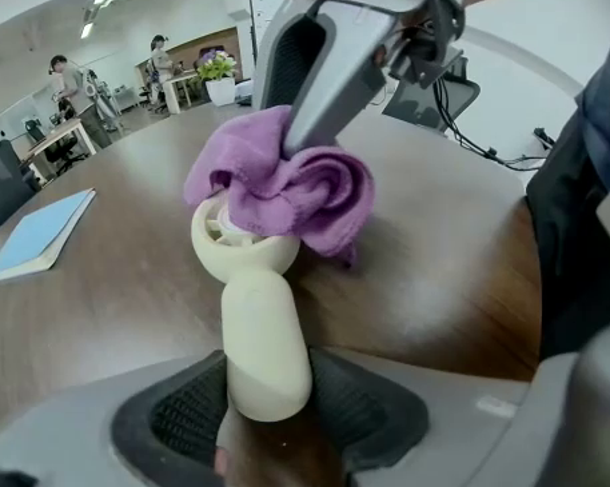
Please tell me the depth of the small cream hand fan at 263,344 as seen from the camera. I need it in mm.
83
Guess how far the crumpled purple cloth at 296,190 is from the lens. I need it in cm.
11.1
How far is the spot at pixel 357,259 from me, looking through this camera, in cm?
15.6
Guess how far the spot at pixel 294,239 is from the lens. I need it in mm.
123
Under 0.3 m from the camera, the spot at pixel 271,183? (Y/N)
Y
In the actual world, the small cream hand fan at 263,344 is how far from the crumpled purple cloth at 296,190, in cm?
8.2
